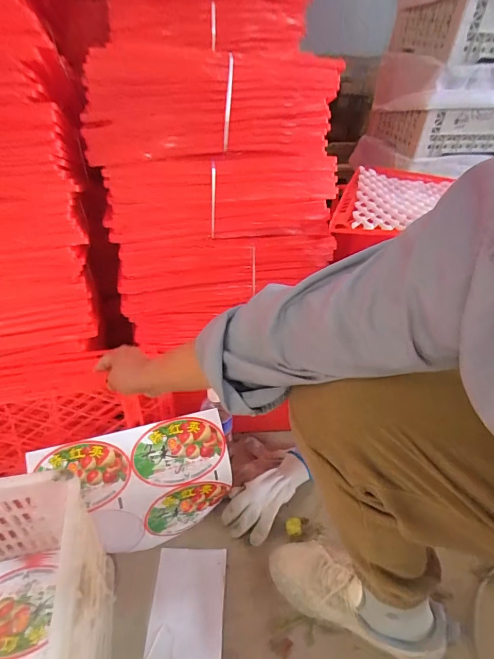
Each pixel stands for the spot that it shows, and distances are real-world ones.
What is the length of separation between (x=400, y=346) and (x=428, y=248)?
0.074 m

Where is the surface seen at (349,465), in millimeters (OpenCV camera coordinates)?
(93, 123, 344)

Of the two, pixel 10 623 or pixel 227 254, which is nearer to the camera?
pixel 10 623

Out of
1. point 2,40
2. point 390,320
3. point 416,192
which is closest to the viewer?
point 390,320

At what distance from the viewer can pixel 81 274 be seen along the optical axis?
694 millimetres

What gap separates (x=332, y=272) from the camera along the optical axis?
1.177ft

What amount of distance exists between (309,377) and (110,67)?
1.883ft

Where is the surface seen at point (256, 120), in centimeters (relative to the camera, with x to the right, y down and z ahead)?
(1.7, -36.3, 66.0)

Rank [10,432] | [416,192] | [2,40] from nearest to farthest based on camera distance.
[2,40]
[10,432]
[416,192]

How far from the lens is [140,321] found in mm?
759

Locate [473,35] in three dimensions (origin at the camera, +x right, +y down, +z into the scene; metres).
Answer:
(0.604, -0.783, 1.012)

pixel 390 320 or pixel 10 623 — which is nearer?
pixel 390 320

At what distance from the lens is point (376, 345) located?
285 millimetres

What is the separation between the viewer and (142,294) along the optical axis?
28.86 inches

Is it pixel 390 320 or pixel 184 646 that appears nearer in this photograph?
pixel 390 320

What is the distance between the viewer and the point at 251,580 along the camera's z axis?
0.671 meters

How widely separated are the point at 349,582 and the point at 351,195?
0.745 metres

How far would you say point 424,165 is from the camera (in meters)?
1.174

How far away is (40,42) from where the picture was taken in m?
0.545

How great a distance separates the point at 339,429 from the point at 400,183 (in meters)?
0.825

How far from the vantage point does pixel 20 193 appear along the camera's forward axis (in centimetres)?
61.0

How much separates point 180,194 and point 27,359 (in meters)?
0.413

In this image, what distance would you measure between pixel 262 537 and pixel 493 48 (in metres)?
1.363
